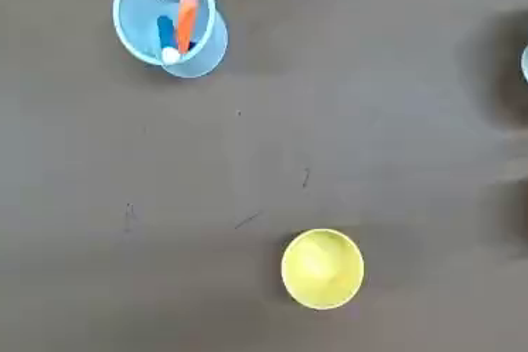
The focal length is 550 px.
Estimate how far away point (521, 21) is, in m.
0.561
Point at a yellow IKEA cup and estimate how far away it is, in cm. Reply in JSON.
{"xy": [322, 270], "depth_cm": 56.3}
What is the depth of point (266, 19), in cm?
56.7
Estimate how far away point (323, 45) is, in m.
0.568
